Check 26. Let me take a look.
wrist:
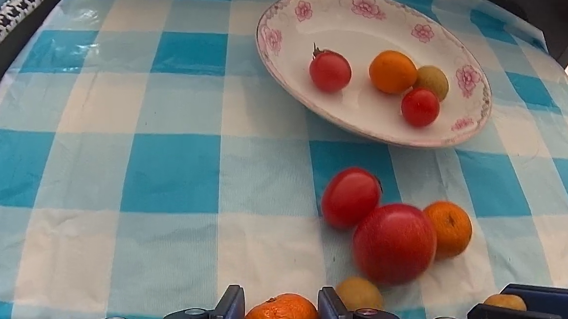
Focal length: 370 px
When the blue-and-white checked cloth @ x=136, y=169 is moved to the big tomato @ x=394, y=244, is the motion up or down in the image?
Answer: down
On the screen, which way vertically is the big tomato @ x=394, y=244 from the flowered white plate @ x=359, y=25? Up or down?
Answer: down
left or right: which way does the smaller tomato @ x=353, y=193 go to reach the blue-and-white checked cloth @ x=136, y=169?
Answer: left
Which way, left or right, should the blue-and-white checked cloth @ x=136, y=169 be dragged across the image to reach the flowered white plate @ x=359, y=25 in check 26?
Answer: right
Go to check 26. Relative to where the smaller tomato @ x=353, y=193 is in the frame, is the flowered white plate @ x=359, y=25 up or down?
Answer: up
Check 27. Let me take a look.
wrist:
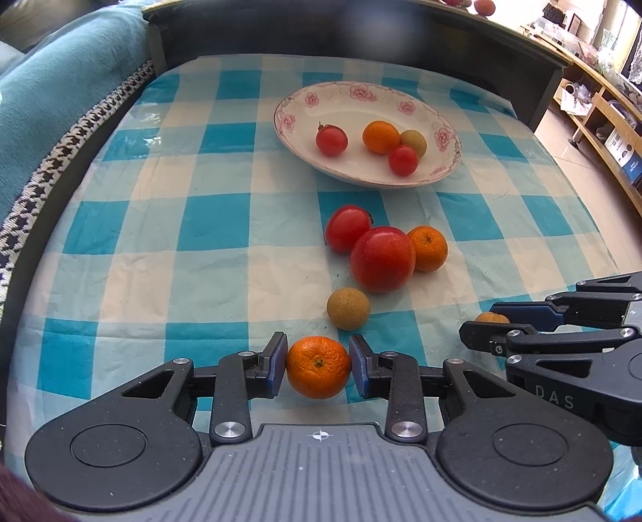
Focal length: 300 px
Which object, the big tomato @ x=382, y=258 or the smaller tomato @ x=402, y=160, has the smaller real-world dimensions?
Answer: the smaller tomato
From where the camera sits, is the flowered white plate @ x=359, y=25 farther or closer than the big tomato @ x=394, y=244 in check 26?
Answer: farther
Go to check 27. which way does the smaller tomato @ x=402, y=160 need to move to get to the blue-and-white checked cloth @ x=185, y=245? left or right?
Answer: left
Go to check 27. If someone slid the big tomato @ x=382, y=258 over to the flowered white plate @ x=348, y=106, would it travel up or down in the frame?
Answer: up
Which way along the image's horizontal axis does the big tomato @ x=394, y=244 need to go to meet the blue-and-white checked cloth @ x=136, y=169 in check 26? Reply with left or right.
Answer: left
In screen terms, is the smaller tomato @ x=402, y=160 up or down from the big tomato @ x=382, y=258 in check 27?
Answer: up
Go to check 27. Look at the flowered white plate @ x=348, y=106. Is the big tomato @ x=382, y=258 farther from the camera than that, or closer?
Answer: closer
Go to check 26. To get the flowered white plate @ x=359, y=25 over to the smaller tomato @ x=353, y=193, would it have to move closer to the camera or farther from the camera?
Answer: closer
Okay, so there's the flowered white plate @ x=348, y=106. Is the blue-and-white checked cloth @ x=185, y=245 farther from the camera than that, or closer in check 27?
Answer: closer
